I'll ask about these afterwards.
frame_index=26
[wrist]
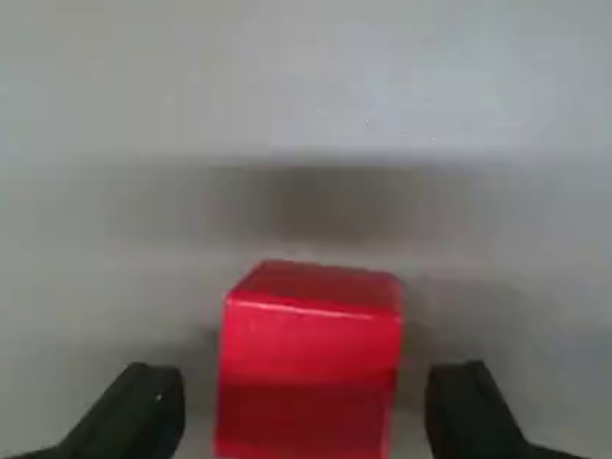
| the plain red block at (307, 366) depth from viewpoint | 158 mm. |
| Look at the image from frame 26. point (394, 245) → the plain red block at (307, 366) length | 60 mm. |
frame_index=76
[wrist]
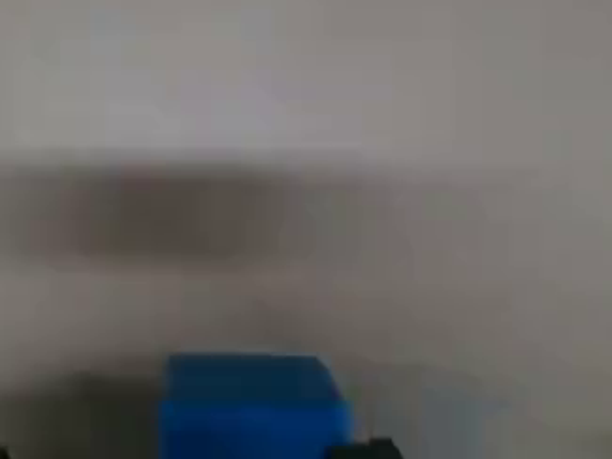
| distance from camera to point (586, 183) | 243 mm. |
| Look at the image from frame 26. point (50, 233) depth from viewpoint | 214 mm. |
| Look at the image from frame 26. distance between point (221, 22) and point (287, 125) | 42 mm. |
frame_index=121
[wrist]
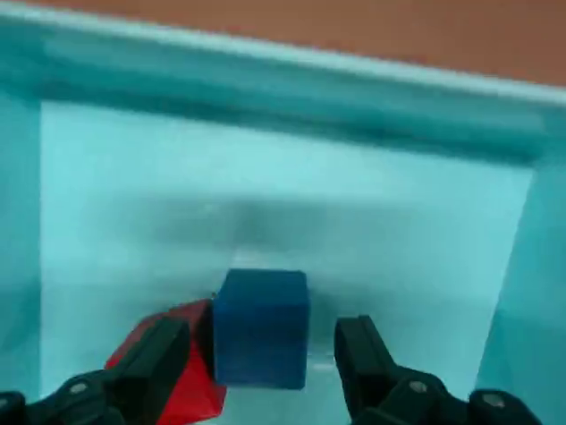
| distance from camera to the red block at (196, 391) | 179 mm. |
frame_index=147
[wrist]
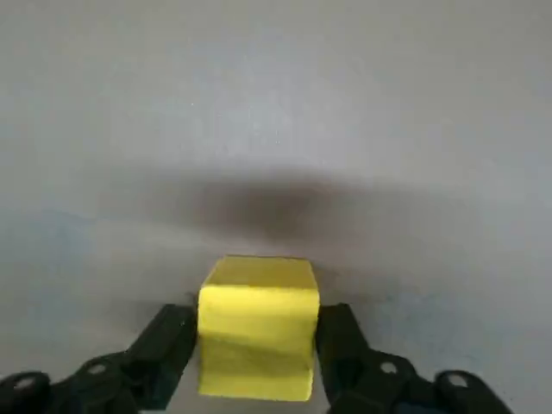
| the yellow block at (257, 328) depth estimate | 133 mm. |
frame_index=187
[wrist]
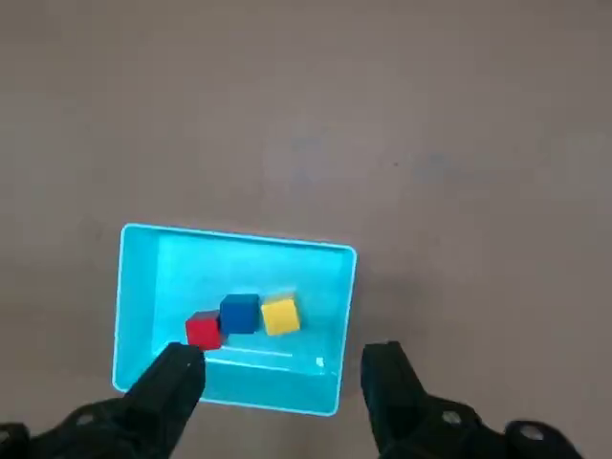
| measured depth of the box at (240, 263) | 595 mm. |
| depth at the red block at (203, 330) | 554 mm. |
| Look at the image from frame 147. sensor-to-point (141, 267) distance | 183 mm. |
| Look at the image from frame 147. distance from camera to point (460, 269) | 183 mm. |
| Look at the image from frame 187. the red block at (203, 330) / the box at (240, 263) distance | 116 mm. |
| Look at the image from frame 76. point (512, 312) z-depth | 243 mm. |
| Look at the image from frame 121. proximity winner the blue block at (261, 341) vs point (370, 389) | Point (370, 389). |
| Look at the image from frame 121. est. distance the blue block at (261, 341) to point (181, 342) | 57 mm. |
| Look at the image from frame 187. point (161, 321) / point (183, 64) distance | 413 mm. |
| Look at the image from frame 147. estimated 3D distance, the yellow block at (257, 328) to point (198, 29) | 147 mm. |
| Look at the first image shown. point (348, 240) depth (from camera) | 201 mm. |
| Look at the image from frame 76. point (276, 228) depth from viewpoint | 227 mm. |
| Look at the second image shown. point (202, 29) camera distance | 217 mm. |
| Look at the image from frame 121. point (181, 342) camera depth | 127 mm. |
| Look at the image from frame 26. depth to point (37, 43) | 205 mm. |
